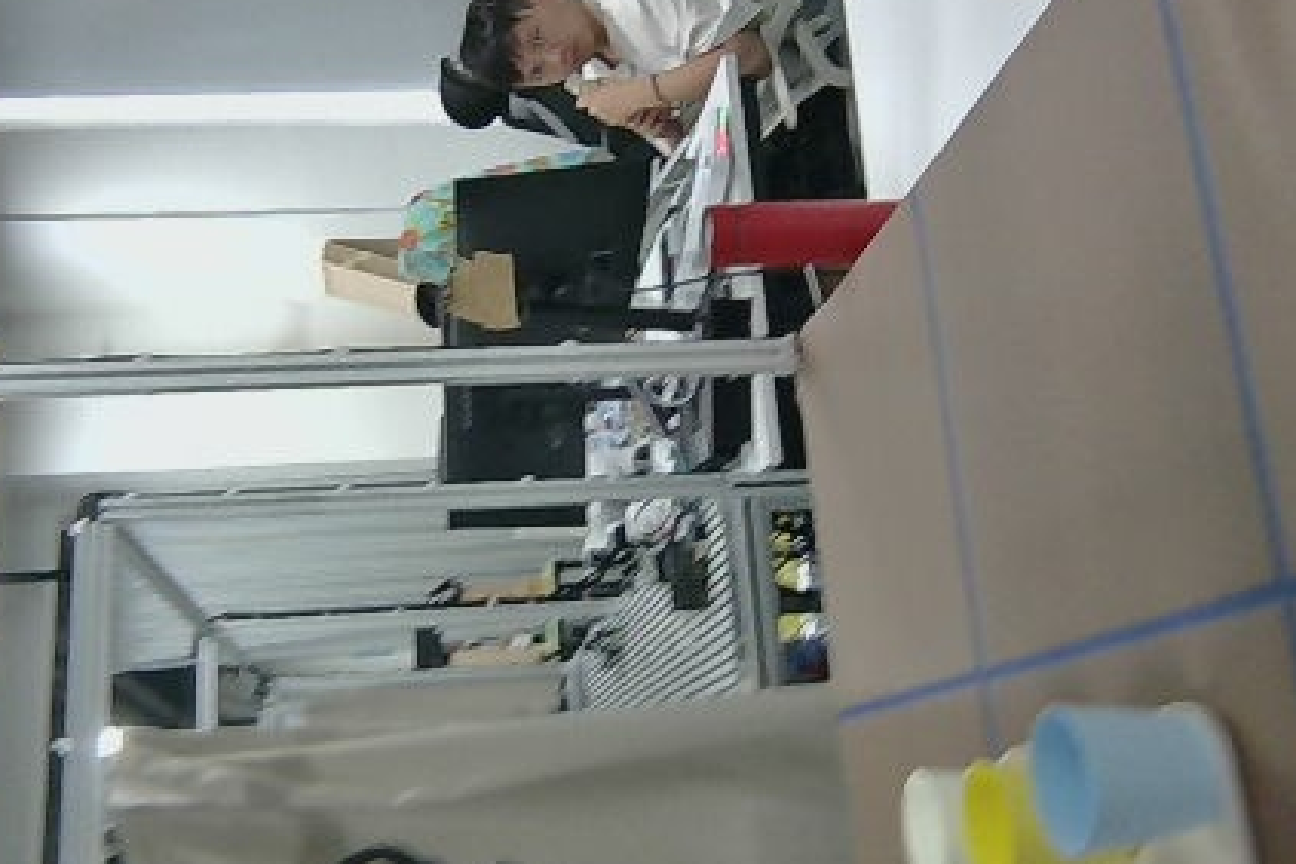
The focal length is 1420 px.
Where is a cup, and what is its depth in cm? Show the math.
Location: (1129, 776)
Endpoints: (1034, 779), (1224, 779)
Size in pixels = 1224 - 1034 = 190 px
Real size: about 10.0 cm
Depth = focal length * real size / size in pixels = 1420 * 10.0 / 190 = 74.7 cm
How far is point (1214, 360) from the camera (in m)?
0.744
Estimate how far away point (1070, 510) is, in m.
0.917
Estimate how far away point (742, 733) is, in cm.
199.7
